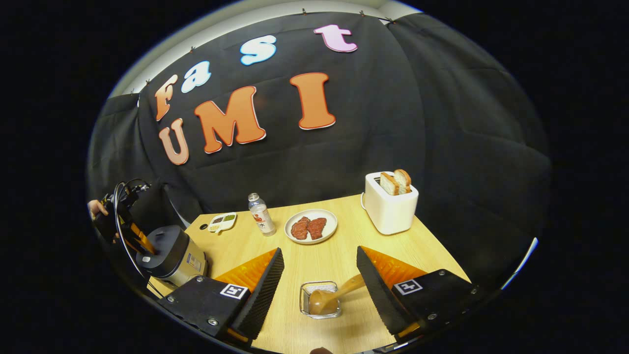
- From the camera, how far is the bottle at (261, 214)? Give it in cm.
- 53.1 centimeters.
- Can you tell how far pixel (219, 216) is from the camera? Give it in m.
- 0.758 meters.
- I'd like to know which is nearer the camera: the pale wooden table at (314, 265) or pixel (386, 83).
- The pale wooden table at (314, 265).
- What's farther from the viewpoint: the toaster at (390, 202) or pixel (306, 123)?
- Pixel (306, 123).
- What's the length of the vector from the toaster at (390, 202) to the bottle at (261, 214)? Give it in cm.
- 43.1 centimeters.
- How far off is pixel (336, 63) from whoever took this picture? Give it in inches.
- 20.7 inches.
